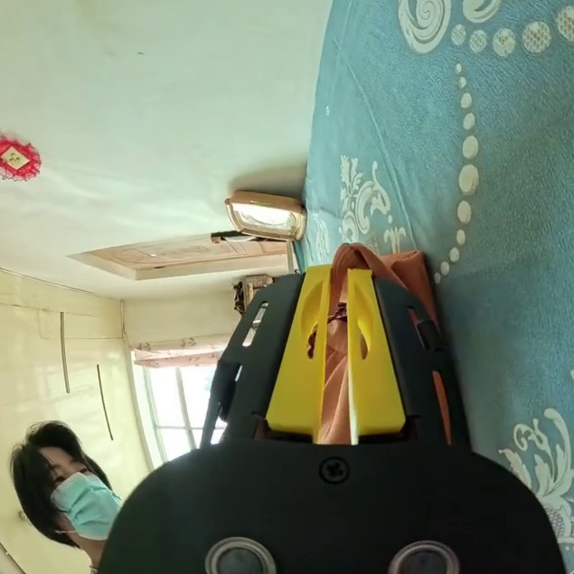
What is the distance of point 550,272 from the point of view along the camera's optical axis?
8.5 cm

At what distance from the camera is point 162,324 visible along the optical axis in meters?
4.116

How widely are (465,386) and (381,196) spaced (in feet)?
0.865

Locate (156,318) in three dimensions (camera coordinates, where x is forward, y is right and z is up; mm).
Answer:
(4119, -2253, -545)

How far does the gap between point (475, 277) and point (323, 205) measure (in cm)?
66.8

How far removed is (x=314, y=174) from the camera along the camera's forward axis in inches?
34.08

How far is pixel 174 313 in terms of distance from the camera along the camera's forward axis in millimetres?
4122

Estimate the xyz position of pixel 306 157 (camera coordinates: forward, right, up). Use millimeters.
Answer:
(982, 68, 542)

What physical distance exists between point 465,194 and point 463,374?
5.94 inches

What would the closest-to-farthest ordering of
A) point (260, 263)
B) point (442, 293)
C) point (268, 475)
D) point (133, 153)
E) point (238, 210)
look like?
point (268, 475) → point (442, 293) → point (133, 153) → point (238, 210) → point (260, 263)

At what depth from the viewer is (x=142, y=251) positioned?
7.504 ft

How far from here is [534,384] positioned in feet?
0.318

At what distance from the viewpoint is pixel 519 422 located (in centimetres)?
10.7

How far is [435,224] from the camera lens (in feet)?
0.666

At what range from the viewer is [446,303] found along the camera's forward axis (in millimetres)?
198

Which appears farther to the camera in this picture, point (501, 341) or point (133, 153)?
point (133, 153)

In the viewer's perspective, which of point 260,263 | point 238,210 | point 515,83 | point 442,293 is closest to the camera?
point 515,83

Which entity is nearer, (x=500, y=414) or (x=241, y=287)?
(x=500, y=414)

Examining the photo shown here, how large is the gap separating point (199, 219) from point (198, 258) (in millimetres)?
1317

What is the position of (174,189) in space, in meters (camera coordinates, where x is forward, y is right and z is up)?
(1.158, -0.572, 0.468)

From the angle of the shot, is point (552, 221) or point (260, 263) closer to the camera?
point (552, 221)

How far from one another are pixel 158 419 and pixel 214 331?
2.260 m

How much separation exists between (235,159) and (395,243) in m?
0.899
